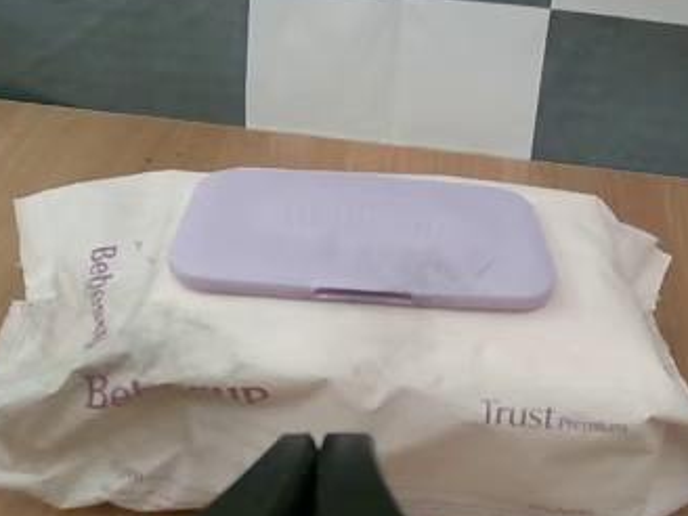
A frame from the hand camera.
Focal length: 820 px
Ranking the spot at 273,198 and the pack near 351,345 by depth, the farther comes out as the spot at 273,198.
Between the spot at 87,105 and the lid near 363,242, the nearer to the camera turns out to be the lid near 363,242.
The distance between the lens and the spot at 682,332 is 0.32m.
The spot at 349,407 appears at a camera distance of 0.21m.
The estimated depth of the spot at 661,3 from the camera is 0.38m.
The camera sees the spot at 609,384 at a depth of 0.21m.
